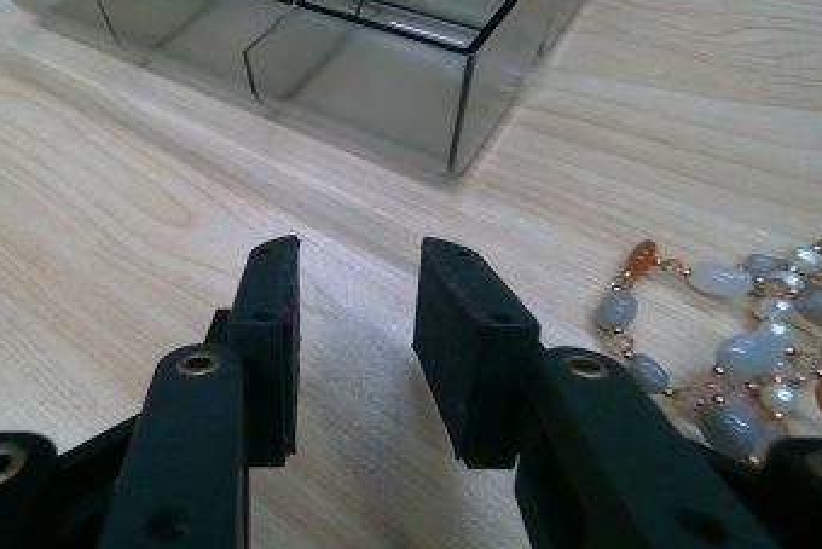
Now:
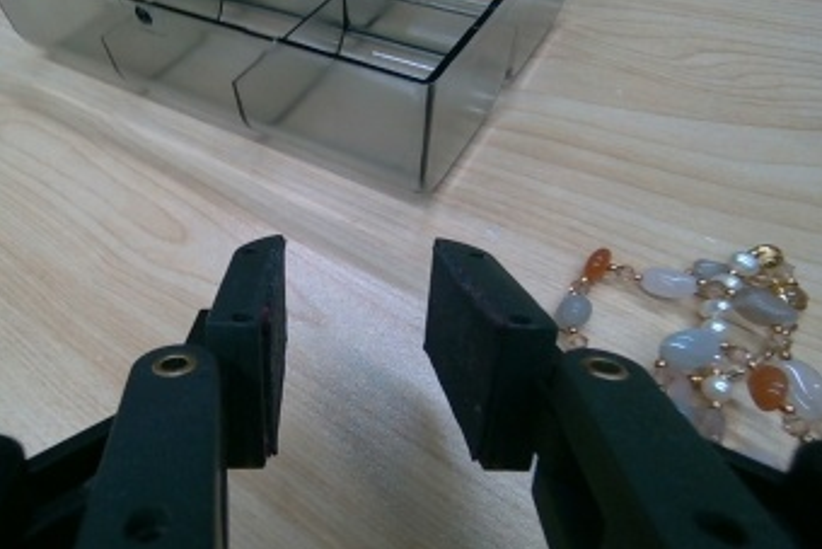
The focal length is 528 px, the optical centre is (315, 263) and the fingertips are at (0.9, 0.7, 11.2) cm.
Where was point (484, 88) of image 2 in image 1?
[516, 63]
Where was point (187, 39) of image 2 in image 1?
[194, 3]
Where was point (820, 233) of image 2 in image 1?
out of view
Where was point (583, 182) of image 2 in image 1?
[622, 168]
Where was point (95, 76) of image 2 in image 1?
[91, 44]
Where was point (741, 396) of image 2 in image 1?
[804, 406]
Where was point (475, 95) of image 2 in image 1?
[507, 71]
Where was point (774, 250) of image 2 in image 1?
out of view
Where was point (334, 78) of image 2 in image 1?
[354, 48]
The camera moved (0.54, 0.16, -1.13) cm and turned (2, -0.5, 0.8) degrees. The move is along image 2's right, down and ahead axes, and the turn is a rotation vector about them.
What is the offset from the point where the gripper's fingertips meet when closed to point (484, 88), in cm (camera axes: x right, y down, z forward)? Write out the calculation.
Match in image 1: (516, 63)
Lens distortion: small
With the camera's turn undone = (516, 63) rotated by (-2, 0.5, -0.8) degrees = (516, 80)
Shift in x = 516 − 484 = 32 px
Pixels from centre = 516 − 315 = 201 px
Depth = (focal length × move right − pixels from centre × move ahead) ÷ shift = (528 × 0.54 − 201 × (-1.13)) ÷ 32 = (285.12 − (-227.13)) ÷ 32 = 512.25 ÷ 32 = 16.0 cm
Right of the camera = (x − centre x) × depth ÷ focal length = (484 − 315) × 16.0 ÷ 528 = 5.1 cm
Down from the camera = (y − centre y) × depth ÷ focal length = (88 − 263) × 16.0 ÷ 528 = -5.3 cm
Offset = (right, down, depth) − fingertips = (5.1, -5.3, 16.0) − (0.9, 0.7, 11.2) = (4.2, -6.0, 4.8) cm
Between the fingers? no
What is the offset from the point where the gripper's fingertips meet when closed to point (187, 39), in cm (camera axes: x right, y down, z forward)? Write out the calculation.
Match in image 1: (194, 3)
Lens distortion: small, but the parallax is too slight for a reliable depth
Depth by eye ≈ 15.1 cm
Right of the camera = (x − centre x) × depth ÷ focal length = (187 − 315) × 15.1 ÷ 528 = -3.7 cm
Down from the camera = (y − centre y) × depth ÷ focal length = (39 − 263) × 15.1 ÷ 528 = -6.4 cm
Offset = (right, down, depth) − fingertips = (-3.7, -6.4, 15.1) − (0.9, 0.7, 11.2) = (-4.6, -7.1, 3.9) cm
Between the fingers? no
